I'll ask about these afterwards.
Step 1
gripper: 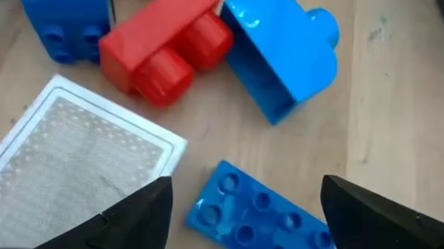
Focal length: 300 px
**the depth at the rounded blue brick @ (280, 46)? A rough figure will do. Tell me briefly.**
That's 15 centimetres.

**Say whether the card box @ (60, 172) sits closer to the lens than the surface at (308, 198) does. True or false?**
True.

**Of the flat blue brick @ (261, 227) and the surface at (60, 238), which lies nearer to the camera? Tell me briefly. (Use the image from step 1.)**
Looks like the surface at (60, 238).

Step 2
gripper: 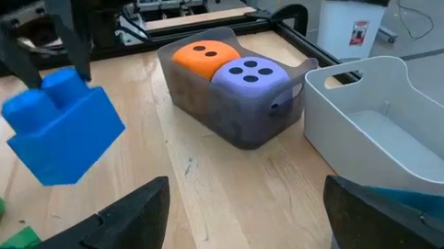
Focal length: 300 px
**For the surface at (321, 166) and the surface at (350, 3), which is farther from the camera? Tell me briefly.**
My answer is the surface at (350, 3).

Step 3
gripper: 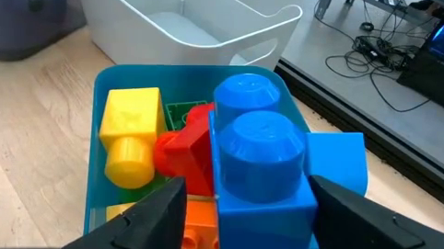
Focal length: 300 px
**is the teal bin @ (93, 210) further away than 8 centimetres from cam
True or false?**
True.

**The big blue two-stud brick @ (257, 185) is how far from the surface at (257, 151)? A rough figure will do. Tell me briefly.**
I get 1 centimetre.

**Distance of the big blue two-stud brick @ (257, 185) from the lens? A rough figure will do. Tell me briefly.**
Roughly 9 centimetres.

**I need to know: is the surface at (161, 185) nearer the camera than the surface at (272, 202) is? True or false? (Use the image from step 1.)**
True.

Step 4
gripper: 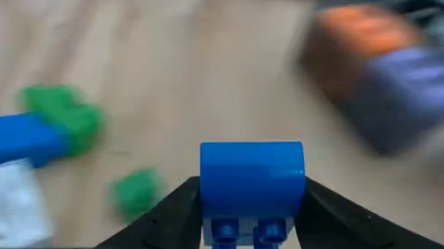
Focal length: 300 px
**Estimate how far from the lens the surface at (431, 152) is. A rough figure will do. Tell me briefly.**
The camera is 33 centimetres from the surface at (431, 152).

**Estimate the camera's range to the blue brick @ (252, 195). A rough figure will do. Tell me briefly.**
Close to 9 centimetres.

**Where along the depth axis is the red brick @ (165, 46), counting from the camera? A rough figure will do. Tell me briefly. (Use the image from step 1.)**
The depth is 14 centimetres.

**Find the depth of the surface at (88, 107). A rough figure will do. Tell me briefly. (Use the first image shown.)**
I'd say 13 centimetres.

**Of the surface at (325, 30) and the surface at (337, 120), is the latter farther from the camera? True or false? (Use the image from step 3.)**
False.

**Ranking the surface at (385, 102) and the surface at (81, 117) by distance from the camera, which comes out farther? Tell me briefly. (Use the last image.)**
The surface at (385, 102) is the more distant one.

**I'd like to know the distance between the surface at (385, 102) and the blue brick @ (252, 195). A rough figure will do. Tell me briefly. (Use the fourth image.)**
roughly 26 centimetres

